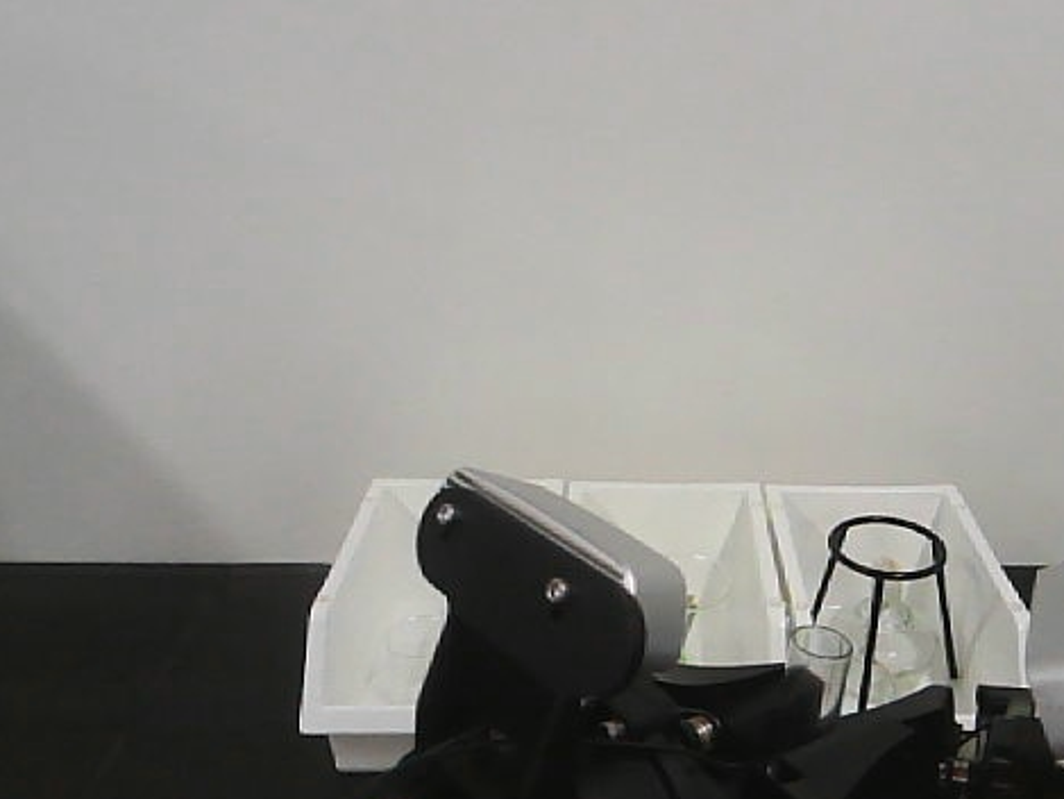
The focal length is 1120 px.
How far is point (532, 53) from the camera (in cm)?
82.4
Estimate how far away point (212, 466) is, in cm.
96.7
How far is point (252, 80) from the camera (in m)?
0.83
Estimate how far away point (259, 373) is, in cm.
93.0
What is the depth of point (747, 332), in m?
0.91
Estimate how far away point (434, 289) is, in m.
0.90
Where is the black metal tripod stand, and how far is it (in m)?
(836, 550), 0.899 m
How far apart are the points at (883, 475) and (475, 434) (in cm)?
35.0
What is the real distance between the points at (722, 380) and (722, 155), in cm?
18.3
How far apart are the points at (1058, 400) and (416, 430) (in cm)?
54.2
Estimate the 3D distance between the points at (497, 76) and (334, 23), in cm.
12.3
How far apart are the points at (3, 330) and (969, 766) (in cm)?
87.5
